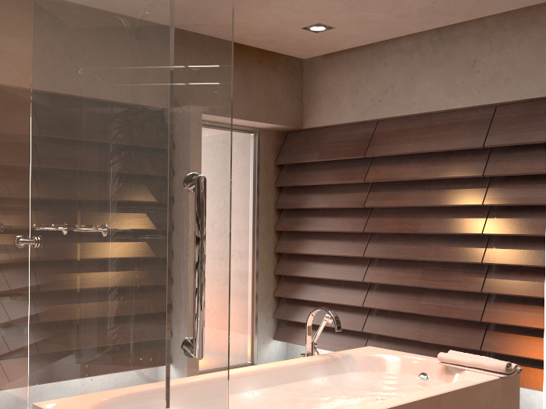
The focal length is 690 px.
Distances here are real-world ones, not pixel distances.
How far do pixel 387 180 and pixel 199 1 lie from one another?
3.70 meters

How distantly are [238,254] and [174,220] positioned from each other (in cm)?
421

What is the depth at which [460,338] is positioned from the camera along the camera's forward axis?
466 cm

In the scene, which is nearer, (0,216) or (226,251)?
(0,216)

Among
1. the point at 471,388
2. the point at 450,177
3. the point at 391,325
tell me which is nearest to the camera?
the point at 471,388

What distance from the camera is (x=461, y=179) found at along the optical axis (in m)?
4.78

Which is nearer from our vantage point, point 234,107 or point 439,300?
point 439,300

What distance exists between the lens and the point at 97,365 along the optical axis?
1475 mm

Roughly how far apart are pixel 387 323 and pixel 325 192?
1188 millimetres

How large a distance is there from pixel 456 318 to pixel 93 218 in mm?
3653

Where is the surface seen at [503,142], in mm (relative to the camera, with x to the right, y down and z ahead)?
(1463, -393, 4465)

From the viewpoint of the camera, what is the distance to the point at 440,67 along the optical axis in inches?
193

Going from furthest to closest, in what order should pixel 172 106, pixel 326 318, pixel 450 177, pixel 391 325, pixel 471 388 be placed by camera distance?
pixel 391 325 → pixel 450 177 → pixel 326 318 → pixel 471 388 → pixel 172 106

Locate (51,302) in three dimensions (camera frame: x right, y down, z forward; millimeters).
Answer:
(-470, 208, 1449)

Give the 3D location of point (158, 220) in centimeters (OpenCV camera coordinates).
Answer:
(-25, 4, 153)

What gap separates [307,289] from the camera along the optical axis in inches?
225

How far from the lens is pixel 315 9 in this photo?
4.28 meters

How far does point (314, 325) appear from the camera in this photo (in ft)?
18.7

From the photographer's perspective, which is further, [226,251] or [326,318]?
[326,318]

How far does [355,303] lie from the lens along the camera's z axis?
5301mm

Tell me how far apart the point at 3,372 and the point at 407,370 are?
2577 millimetres

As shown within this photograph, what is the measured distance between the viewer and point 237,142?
5.74 metres

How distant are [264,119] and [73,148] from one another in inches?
163
